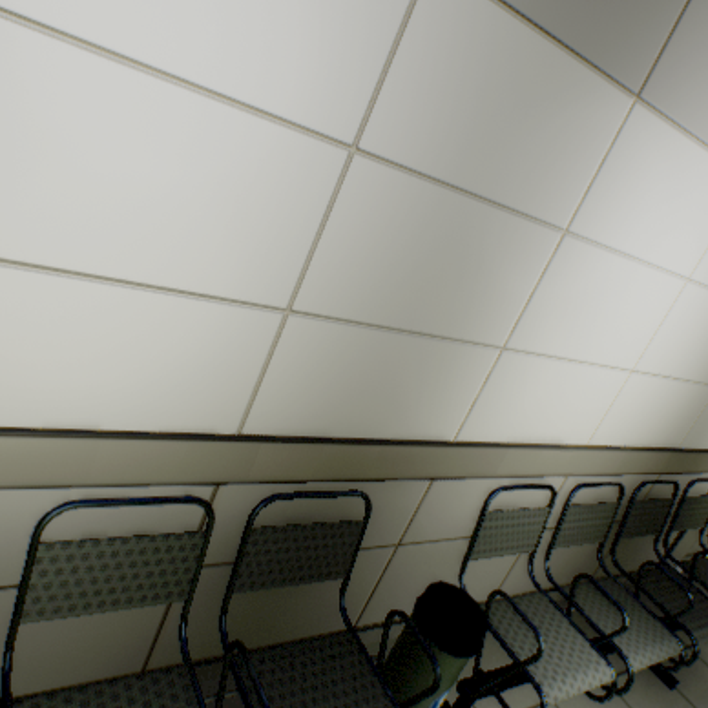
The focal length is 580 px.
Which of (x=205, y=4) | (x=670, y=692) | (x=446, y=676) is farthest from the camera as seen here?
(x=670, y=692)

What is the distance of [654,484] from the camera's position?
3.86 metres

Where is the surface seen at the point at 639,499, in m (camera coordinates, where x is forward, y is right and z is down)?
(3.86, 1.75, 0.87)

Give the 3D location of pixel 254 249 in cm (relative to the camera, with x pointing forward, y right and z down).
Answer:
(154, -27, -29)

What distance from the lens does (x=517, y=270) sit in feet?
7.04

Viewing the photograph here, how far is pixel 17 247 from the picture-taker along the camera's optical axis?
123cm

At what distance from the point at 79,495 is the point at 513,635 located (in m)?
1.98

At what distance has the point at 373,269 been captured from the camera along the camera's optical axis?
70.5 inches

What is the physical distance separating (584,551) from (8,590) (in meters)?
3.26

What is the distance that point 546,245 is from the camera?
7.08 feet

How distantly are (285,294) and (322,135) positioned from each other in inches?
18.0

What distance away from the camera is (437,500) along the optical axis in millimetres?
2663

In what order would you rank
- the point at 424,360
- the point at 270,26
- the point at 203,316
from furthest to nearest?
the point at 424,360 > the point at 203,316 > the point at 270,26

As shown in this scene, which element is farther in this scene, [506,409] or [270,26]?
[506,409]

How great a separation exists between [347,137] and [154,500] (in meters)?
1.19

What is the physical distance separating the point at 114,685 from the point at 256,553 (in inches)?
21.7

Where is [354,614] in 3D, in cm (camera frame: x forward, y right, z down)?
(280, -1, 116)

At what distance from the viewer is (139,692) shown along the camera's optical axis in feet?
5.82

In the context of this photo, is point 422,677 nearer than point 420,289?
No

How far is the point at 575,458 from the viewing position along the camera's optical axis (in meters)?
3.03

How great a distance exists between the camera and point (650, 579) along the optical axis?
12.1ft

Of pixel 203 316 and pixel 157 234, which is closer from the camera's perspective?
pixel 157 234

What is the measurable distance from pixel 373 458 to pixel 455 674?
0.92 meters
